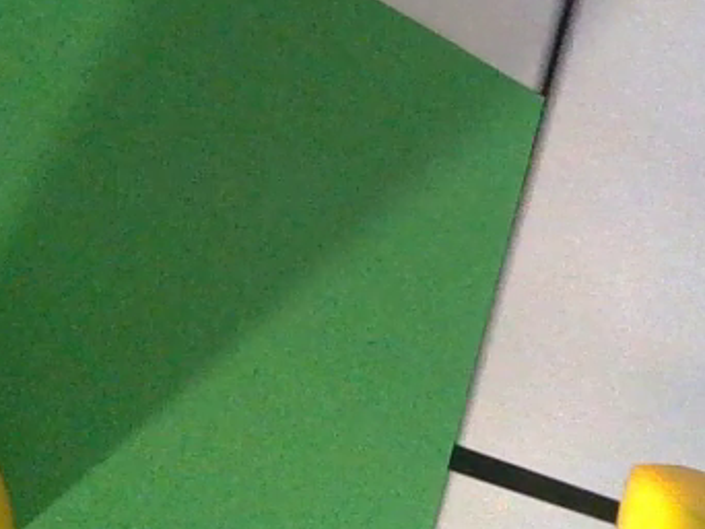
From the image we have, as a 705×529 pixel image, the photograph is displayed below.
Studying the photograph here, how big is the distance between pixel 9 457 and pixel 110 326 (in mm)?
19

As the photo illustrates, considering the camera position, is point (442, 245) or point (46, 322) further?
point (442, 245)

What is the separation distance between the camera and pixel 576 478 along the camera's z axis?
0.140 meters

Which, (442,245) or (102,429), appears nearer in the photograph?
(102,429)

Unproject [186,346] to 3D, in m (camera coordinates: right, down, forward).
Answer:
(-0.021, 0.010, 0.103)

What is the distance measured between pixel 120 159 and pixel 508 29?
0.069m

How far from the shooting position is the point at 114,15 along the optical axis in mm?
98

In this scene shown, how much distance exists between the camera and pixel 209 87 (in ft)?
0.342

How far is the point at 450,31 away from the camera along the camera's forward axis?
0.416ft

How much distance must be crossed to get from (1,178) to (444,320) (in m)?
0.066

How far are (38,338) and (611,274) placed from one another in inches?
3.77

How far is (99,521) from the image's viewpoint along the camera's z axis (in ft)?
0.323

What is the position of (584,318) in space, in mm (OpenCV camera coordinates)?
(39, 9, 141)

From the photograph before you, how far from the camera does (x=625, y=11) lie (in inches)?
5.78

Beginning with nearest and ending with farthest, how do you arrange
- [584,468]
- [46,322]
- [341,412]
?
[46,322], [341,412], [584,468]

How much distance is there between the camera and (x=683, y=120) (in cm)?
15.4

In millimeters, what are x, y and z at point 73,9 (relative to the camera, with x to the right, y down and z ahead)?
(-34, -31, 95)

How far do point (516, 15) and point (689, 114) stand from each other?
0.144 feet

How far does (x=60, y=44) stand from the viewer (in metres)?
0.094

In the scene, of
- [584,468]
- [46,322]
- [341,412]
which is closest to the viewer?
[46,322]

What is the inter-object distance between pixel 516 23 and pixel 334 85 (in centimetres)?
3.8

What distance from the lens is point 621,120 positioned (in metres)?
0.146

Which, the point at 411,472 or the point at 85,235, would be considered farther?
the point at 411,472
